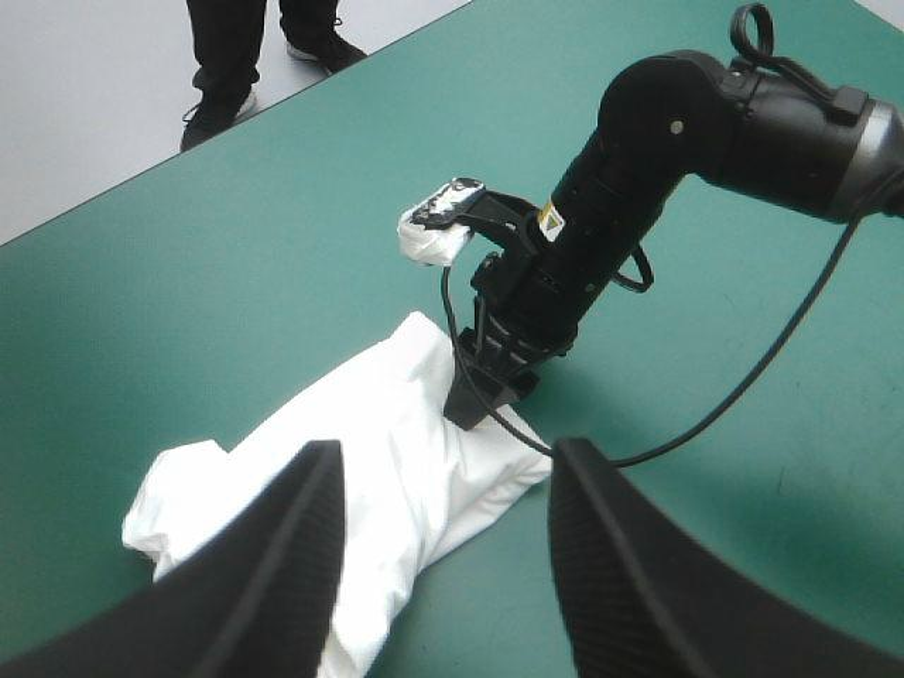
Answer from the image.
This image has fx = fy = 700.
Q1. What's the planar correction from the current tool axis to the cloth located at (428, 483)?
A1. Left 1.1 centimetres, down 21.0 centimetres

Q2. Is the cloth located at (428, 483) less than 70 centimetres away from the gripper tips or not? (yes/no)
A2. Yes

